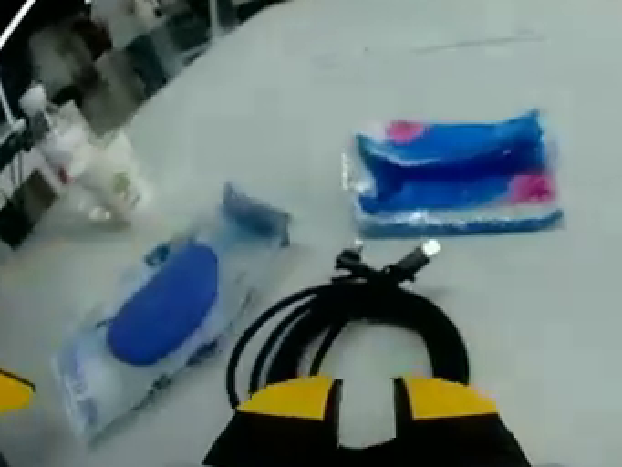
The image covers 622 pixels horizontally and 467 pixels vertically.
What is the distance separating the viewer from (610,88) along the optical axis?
0.775 feet

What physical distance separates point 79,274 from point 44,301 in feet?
0.20

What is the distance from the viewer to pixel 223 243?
274 millimetres

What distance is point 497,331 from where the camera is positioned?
16.4 cm

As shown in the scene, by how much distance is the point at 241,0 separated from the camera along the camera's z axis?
69.50 inches

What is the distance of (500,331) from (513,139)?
11.5cm

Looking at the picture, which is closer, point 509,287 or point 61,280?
point 509,287

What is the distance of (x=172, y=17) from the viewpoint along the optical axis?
9.131 ft

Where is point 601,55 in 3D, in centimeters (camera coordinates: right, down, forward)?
(28.3, -17.0, 27.0)

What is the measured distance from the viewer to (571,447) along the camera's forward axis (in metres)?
0.11

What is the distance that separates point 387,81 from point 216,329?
0.30 meters

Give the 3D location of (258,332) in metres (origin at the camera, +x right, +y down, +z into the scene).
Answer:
(-0.032, 0.058, 0.221)

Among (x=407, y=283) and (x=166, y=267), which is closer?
(x=407, y=283)

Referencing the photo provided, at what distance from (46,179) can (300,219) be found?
71.71 inches

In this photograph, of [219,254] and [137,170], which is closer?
[219,254]

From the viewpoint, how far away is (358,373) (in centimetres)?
18.0

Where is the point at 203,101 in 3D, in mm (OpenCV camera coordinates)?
(-175, -205, 572)

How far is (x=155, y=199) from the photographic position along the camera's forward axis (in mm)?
393

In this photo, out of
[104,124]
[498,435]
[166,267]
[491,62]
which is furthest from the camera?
[104,124]

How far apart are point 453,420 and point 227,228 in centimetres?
22.7

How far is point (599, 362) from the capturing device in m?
0.13

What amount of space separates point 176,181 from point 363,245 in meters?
0.26

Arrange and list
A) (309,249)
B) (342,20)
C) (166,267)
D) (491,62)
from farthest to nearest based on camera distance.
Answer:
(342,20)
(491,62)
(166,267)
(309,249)
